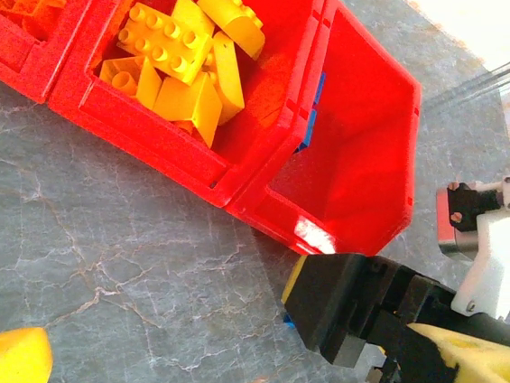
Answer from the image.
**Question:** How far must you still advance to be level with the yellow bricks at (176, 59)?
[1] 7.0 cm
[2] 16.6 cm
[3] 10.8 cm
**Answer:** 2

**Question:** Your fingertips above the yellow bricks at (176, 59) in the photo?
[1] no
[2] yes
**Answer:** 1

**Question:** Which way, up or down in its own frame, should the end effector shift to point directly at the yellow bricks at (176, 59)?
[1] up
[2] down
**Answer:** 1

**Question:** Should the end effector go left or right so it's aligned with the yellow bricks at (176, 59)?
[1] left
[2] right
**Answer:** 1

